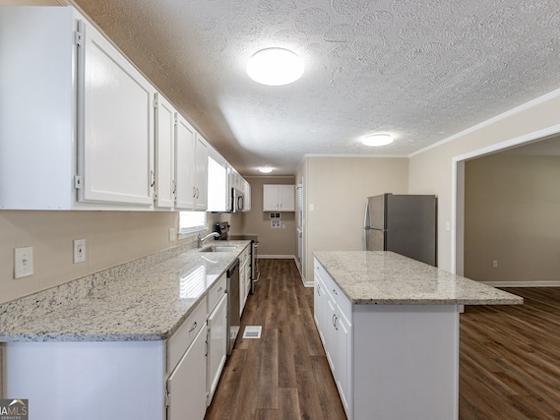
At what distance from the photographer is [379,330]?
1.49m

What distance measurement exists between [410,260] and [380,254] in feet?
1.28

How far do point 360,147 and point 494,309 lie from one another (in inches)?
116

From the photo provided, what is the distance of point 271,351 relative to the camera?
8.10 feet

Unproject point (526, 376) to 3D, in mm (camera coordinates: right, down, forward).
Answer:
(2005, 1355, 2095)

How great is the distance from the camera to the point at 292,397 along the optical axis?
1.86 meters

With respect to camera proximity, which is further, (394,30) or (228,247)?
(228,247)

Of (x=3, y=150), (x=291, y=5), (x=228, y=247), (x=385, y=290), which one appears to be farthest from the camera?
(x=228, y=247)

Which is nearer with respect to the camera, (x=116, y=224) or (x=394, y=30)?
(x=394, y=30)

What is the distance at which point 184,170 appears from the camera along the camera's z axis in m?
1.99

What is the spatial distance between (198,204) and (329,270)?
1282 mm

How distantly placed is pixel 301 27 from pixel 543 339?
3.76 meters

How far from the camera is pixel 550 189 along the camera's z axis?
4.59 metres

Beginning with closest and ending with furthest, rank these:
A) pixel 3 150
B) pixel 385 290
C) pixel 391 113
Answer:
pixel 3 150
pixel 385 290
pixel 391 113

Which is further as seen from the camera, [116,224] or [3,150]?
[116,224]

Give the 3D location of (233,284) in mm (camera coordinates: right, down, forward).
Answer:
(-432, 701, 2415)

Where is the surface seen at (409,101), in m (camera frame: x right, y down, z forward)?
(1.23, -1.02, 2.43)

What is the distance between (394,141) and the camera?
3793 millimetres

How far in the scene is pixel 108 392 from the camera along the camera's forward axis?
1.01 m

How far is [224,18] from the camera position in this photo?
1.37 metres

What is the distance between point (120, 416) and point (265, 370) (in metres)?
1.39

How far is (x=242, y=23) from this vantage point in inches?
55.2

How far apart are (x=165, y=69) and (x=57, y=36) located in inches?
40.3
